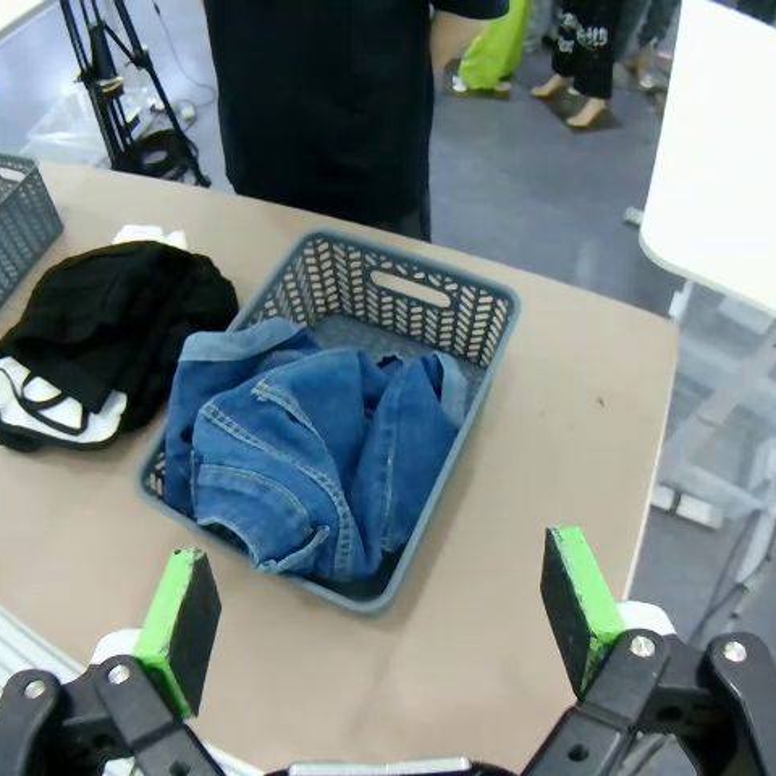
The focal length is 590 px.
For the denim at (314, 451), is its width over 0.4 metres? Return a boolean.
false
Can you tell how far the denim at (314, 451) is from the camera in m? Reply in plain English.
The depth is 0.42 metres.
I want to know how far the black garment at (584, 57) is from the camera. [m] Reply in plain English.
It's about 2.01 metres away.
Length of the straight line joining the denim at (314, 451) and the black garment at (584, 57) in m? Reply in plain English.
About 2.28 metres.
